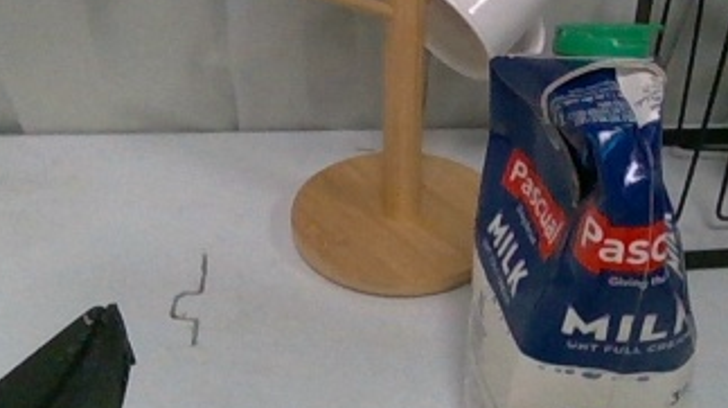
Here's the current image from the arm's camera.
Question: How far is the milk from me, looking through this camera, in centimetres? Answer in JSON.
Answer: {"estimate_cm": 27.6}

